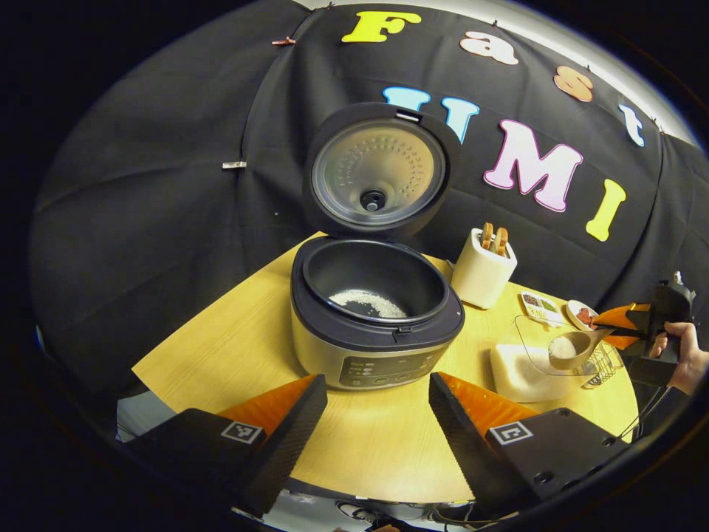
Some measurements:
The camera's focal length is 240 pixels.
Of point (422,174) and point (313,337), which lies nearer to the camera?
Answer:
Point (313,337).
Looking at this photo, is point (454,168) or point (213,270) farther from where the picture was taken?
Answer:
Point (213,270).
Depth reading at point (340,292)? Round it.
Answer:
0.41 m.
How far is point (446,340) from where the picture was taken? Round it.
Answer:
0.24 m.
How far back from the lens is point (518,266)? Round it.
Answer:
0.73 m.
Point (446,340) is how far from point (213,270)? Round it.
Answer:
0.92 m.
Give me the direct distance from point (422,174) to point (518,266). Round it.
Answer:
0.66 m.
